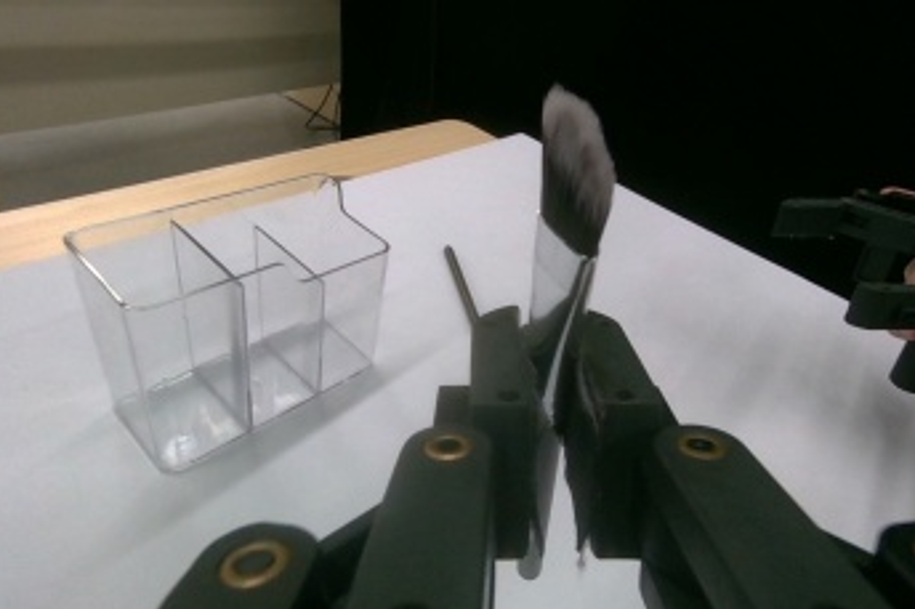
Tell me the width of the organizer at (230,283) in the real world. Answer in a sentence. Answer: To fit around the organizer at (230,283), the fingers should spread 13 centimetres.
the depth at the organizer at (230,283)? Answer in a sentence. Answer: The range from the camera to the organizer at (230,283) is 23 centimetres.
